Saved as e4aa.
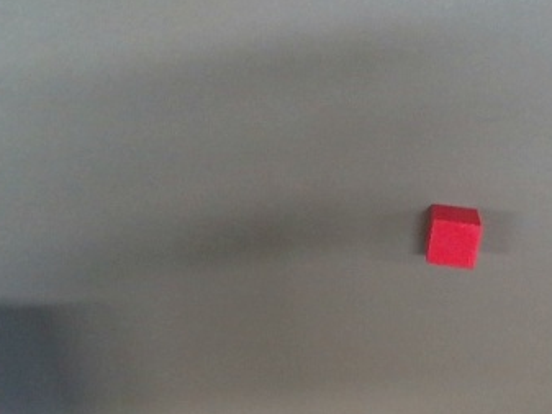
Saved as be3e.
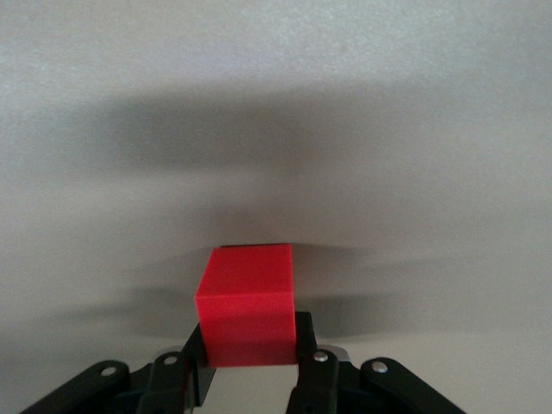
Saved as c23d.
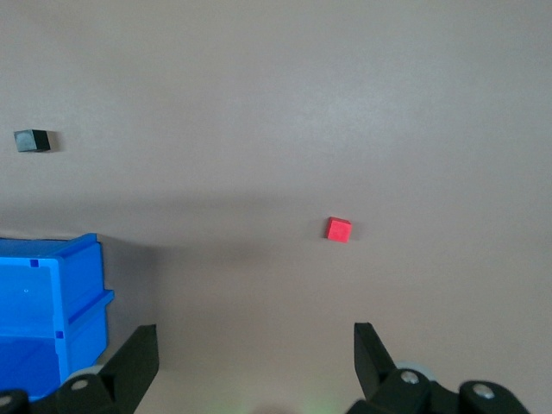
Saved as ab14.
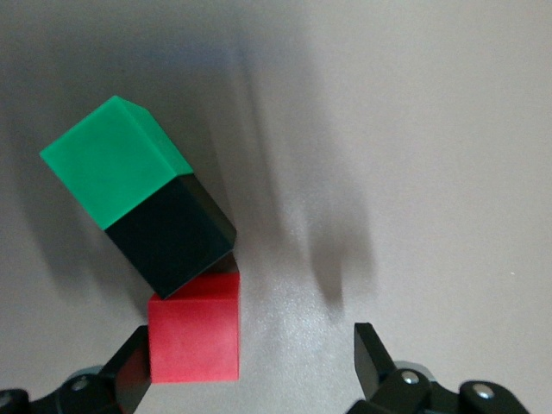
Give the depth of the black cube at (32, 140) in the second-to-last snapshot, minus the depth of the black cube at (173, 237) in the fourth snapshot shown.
45.5cm
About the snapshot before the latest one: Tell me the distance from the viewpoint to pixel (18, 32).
58.1cm
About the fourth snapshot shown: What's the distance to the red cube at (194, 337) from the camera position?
12.9cm
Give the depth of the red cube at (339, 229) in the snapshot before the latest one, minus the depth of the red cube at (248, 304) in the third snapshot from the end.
47.1cm
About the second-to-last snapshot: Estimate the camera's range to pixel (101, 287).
64.9cm
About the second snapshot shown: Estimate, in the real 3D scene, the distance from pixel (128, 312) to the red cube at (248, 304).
8.4cm
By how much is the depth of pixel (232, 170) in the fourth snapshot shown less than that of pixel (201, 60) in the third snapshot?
41.7cm
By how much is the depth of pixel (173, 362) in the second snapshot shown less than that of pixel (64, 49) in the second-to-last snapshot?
46.8cm
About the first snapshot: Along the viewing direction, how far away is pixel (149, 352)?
56.5cm
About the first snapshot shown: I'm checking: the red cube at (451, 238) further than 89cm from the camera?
nope
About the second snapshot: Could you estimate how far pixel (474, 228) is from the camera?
13.9cm
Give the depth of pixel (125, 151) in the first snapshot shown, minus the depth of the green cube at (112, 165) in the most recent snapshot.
38.6cm
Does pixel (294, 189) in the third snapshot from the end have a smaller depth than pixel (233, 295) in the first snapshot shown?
yep
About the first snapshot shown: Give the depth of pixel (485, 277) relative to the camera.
47.8cm
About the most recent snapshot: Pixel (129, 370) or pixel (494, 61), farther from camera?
pixel (494, 61)
